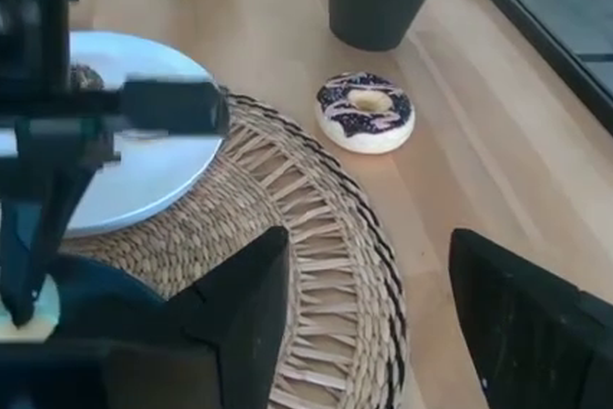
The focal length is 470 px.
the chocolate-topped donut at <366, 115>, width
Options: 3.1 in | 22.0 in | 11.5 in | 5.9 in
3.1 in
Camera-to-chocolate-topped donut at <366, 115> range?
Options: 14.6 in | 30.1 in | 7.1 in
14.6 in
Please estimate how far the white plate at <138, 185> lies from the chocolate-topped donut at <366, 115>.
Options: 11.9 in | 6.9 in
6.9 in
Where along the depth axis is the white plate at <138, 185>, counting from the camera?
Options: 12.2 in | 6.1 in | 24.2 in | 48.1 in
12.2 in
